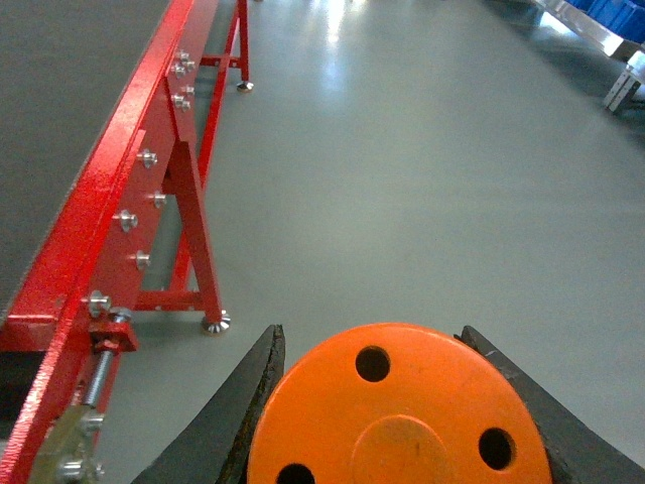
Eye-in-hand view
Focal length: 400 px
Comparing how far the point at (203, 285) and the orange cap @ (398, 413) are from the camera, the farther is the point at (203, 285).
The point at (444, 424) sits 62mm from the camera.
From the viewpoint of this photo, the point at (201, 304) is 1060mm away.
The distance from the camera to the point at (84, 304) is 283mm.
The point at (102, 343) is at a depth of 291mm.
The photo places the point at (44, 136) at a depth of 391mm.
A straight line from the orange cap @ (398, 413) to the point at (102, 343) would be 291mm long.
From where the picture was taken, the point at (368, 361) is about 69mm away.
